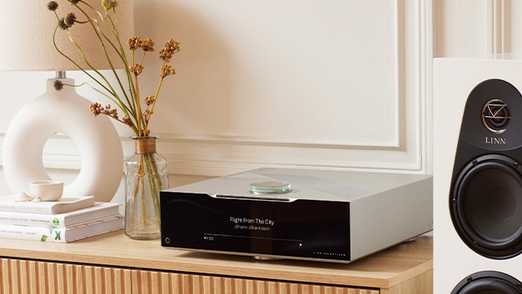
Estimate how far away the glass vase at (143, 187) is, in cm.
324.2
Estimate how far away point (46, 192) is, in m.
3.27
